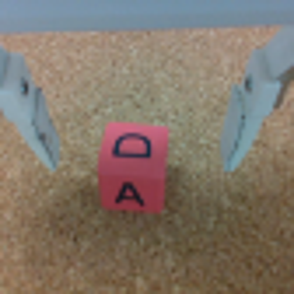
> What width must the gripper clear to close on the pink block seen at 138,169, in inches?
roughly 1.2 in
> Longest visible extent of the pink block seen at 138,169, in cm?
roughly 4.4 cm
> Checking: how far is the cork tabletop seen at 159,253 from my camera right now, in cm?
roughly 19.4 cm
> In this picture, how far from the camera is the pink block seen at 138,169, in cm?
roughly 17.8 cm
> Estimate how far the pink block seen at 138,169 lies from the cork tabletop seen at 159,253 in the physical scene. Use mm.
roughly 49 mm
